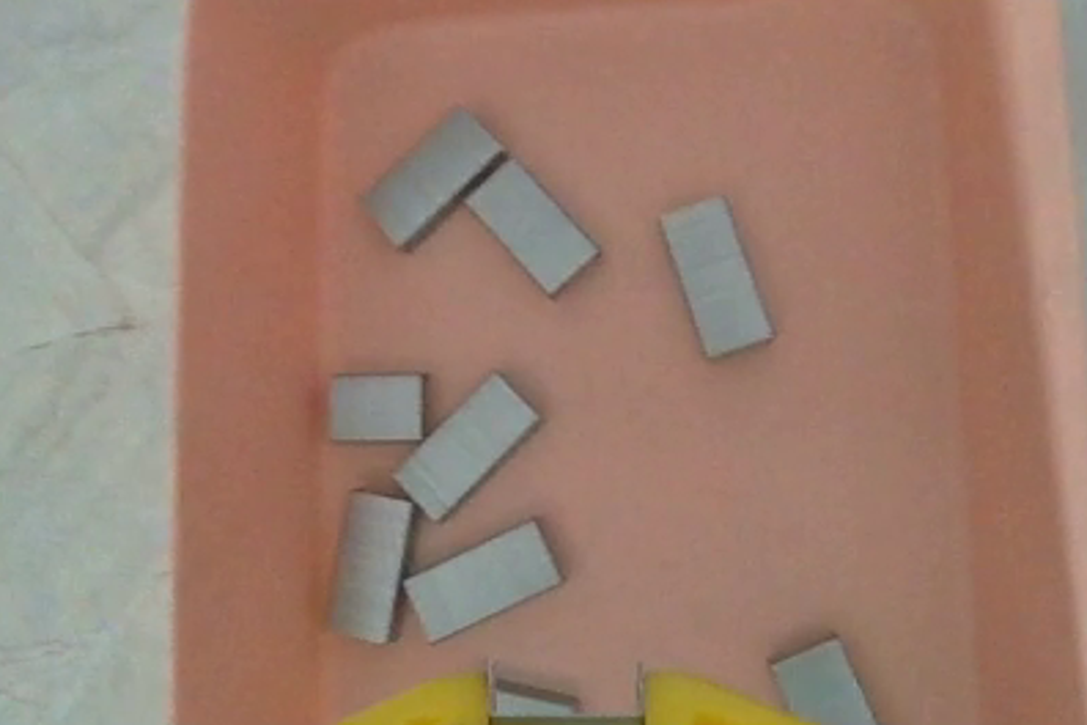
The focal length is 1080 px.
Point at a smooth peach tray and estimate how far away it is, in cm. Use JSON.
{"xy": [797, 23], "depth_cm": 19.7}
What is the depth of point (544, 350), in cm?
19.9
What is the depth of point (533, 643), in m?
0.19
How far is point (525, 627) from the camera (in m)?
0.19
